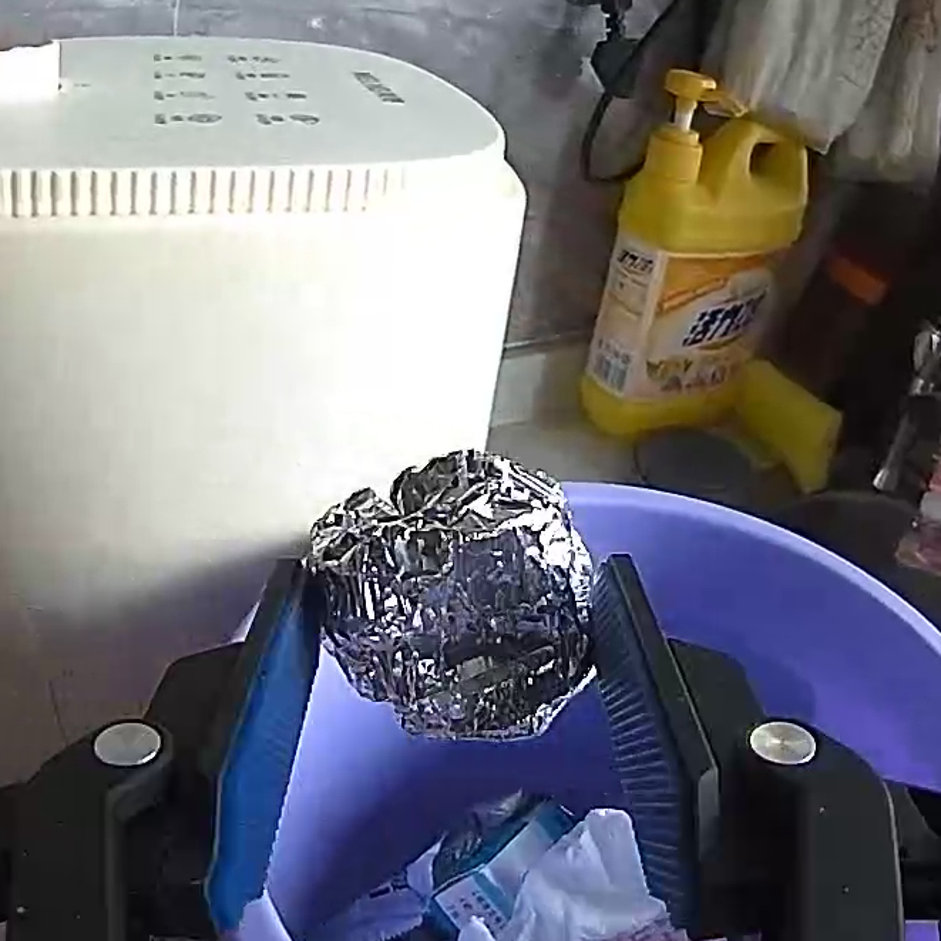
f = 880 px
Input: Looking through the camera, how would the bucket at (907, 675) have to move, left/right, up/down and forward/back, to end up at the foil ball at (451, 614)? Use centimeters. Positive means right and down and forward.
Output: [-12.7, -5.5, -10.0]
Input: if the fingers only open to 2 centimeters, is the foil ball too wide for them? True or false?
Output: true
